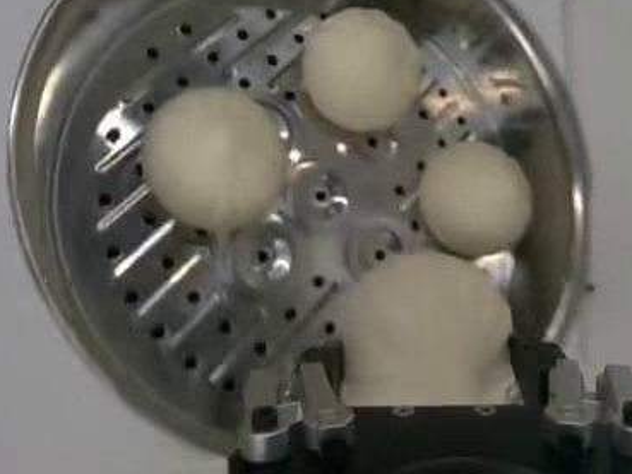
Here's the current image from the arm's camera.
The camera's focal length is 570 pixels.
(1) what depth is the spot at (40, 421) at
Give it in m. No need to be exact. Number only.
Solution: 0.42
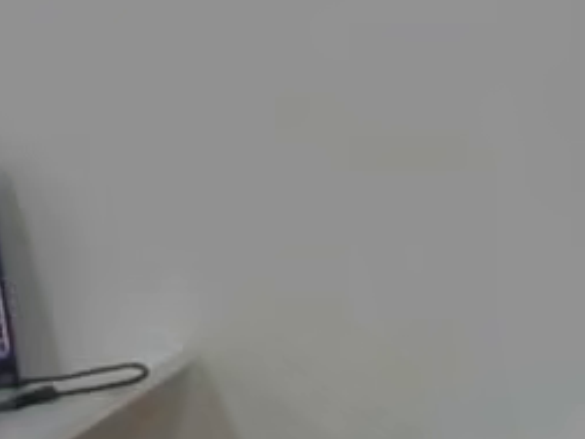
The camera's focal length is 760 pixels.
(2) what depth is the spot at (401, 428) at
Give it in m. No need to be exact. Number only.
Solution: 0.72
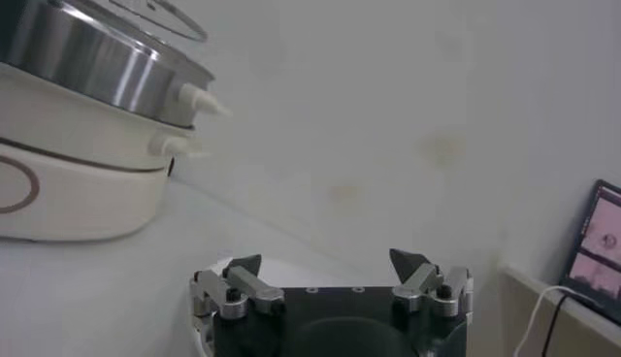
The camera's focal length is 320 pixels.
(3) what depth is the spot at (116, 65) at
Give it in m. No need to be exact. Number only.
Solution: 0.28
